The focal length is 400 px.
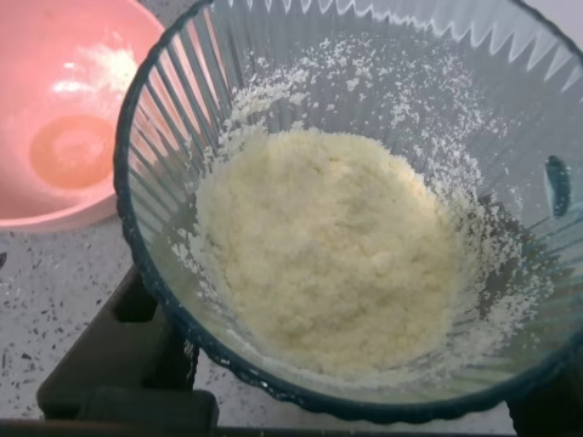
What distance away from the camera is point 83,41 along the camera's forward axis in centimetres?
25.2

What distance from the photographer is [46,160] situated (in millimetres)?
254

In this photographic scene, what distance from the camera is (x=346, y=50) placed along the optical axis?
11.7 centimetres

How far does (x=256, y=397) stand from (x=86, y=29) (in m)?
0.245

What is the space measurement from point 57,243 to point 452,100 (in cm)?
23.5

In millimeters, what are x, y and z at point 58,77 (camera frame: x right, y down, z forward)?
(-149, -91, 258)

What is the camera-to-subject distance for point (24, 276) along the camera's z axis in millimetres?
234

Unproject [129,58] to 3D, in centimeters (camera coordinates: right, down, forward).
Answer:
(-10.3, -10.1, 25.4)

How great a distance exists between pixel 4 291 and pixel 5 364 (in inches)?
1.59

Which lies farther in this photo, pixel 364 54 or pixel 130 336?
pixel 364 54

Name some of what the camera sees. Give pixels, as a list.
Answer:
- cup (287, 73)

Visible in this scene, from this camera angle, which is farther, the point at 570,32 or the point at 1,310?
the point at 570,32

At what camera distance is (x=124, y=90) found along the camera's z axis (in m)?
0.265

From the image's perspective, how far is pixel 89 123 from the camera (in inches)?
10.46

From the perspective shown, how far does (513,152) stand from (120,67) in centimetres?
24.4

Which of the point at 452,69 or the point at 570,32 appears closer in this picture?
the point at 452,69

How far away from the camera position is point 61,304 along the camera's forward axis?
0.761ft

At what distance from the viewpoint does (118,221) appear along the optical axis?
0.831 feet
